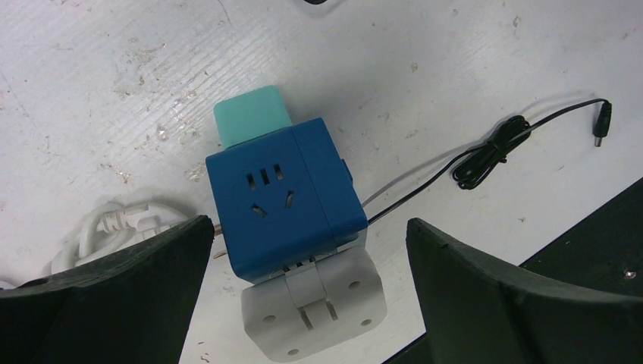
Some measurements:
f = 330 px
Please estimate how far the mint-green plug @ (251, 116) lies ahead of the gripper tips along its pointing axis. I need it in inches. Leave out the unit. 2.5
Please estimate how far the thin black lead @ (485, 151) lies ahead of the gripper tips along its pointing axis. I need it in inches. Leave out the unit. 3.5
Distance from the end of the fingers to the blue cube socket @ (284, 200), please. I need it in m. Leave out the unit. 0.017
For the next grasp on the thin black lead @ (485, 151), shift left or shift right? right
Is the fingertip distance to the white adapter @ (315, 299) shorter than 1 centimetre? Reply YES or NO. NO.
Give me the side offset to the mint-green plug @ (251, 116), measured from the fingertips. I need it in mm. 34 to the left
